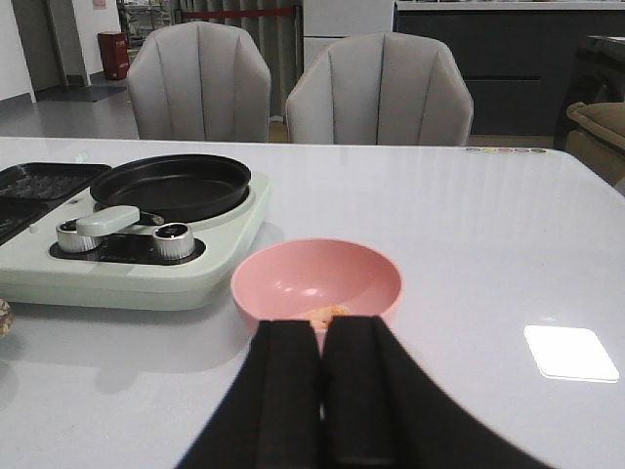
- Which one's nearer, the point at (318, 319) or the point at (454, 247)?
- The point at (318, 319)
- Can you tell how far the point at (154, 69) is from the camera? [cm]
- 166.8 cm
- What distance separates the point at (212, 71) from the camera? [cm]
- 173.7 cm
- How much distance separates the camera from the point at (263, 103)? [cm]
- 167.9 cm
